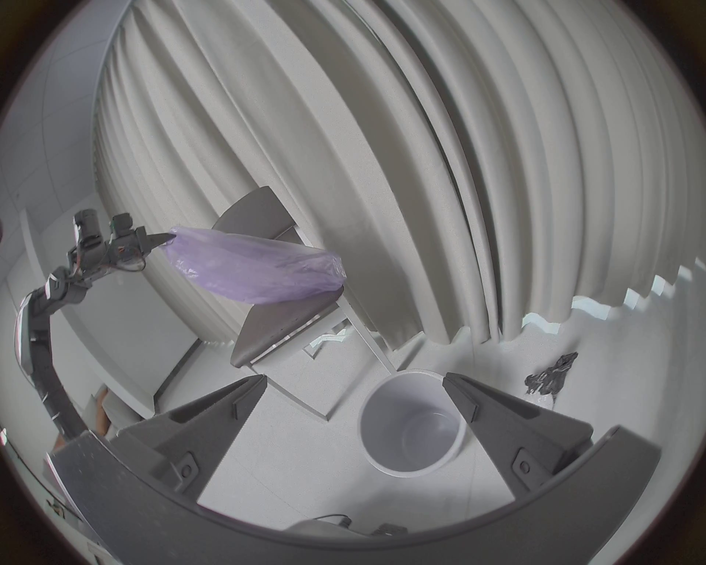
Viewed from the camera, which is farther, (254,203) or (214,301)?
(214,301)

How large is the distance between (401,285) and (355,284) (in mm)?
160

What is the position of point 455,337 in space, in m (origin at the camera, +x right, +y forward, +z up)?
(0.390, 0.655, -0.205)

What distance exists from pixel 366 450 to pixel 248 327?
0.495 m

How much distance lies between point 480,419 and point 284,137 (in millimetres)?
570

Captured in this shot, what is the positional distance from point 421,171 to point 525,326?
62.8cm

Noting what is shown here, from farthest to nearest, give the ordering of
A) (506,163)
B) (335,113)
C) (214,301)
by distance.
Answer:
(214,301), (335,113), (506,163)

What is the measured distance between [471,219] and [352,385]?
2.322 ft

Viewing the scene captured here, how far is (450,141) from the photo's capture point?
266mm

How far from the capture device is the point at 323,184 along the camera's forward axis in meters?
0.455

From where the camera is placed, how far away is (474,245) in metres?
0.387

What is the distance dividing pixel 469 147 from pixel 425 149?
0.296 ft

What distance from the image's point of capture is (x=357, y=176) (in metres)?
0.436

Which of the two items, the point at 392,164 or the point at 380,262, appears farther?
the point at 380,262

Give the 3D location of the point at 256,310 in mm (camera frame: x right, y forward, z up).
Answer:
(-352, 647, -99)

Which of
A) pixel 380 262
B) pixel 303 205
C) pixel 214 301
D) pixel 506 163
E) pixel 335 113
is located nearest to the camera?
pixel 506 163

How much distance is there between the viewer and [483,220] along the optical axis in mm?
342

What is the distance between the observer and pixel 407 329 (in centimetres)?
72.0

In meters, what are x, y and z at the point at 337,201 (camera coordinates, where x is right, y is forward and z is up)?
(-0.043, 0.482, 0.219)

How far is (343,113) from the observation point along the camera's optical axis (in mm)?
308

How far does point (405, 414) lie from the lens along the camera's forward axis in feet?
1.547

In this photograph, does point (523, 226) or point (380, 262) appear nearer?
point (523, 226)

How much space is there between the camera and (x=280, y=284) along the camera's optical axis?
0.424 meters
